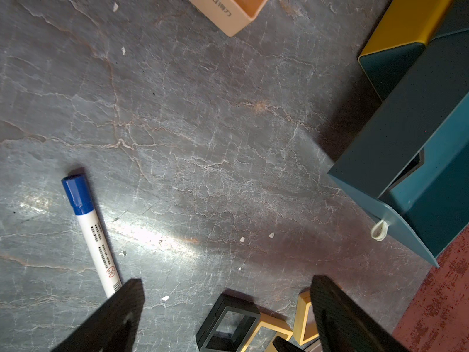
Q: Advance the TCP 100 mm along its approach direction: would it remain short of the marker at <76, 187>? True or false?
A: false
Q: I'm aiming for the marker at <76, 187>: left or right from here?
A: left
